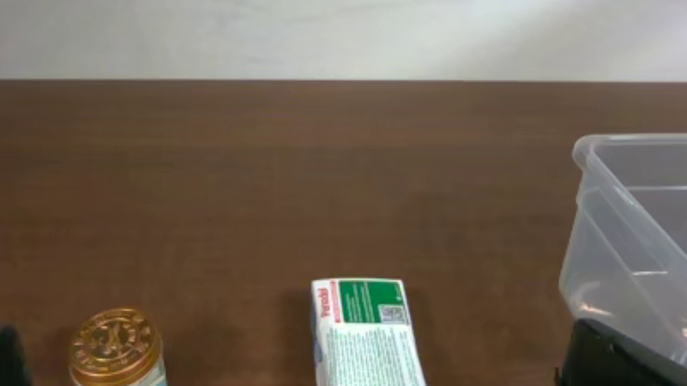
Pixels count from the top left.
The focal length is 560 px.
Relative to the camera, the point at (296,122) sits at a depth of 53 cm.
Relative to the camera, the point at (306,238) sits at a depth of 39 cm.
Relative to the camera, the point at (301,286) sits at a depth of 35 cm.
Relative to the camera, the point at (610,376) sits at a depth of 9 cm.
